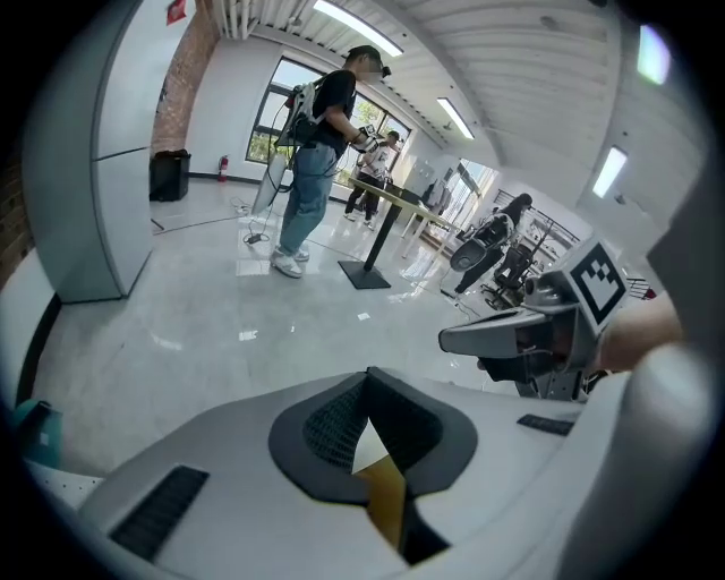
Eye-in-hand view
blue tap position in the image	Blue tap not visible.
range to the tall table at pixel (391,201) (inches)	33.8
